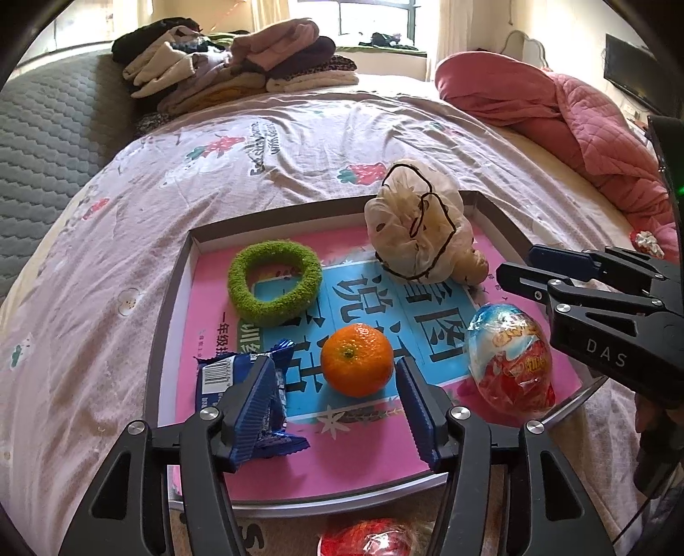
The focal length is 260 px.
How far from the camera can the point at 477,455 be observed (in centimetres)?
5.5

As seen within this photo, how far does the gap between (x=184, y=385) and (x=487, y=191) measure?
396 millimetres

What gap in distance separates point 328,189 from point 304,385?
23.0cm

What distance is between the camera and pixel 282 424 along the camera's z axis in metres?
0.122

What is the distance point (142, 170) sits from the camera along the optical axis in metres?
0.383

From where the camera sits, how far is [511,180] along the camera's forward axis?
320 mm

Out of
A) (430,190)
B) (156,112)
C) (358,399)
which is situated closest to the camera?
(358,399)

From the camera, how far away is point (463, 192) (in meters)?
0.241

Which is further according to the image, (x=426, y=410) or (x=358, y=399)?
(x=358, y=399)

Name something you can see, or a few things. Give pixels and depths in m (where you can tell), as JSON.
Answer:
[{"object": "foil-wrapped egg", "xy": [511, 364], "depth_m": 0.108}, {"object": "shallow brown-rimmed box tray", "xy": [274, 214], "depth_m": 0.229}, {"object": "beige mesh scrunchie", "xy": [417, 227]}, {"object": "blue snack packet", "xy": [222, 381]}, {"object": "pink quilt", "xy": [577, 120]}, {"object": "green fuzzy ring", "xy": [274, 282]}]

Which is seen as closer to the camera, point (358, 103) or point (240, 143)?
point (240, 143)

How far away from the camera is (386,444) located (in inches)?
5.08

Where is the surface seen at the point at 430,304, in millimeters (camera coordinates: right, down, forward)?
(69, 8, 188)

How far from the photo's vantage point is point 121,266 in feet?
0.738

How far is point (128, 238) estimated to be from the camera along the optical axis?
256mm

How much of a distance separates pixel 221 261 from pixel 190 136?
0.475 m

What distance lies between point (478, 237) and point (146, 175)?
54.2 cm

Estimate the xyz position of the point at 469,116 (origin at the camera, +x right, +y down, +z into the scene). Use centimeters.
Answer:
(30.3, -40.7, 45.2)
